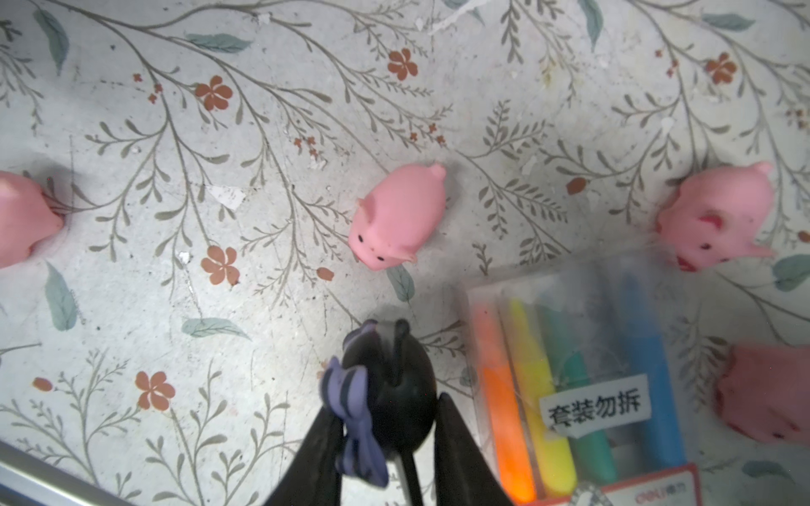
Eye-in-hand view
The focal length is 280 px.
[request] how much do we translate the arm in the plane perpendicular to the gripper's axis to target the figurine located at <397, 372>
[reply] right by 0.3 centimeters and up by 1.9 centimeters
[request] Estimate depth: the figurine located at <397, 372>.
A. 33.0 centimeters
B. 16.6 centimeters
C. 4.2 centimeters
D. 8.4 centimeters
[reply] D. 8.4 centimeters
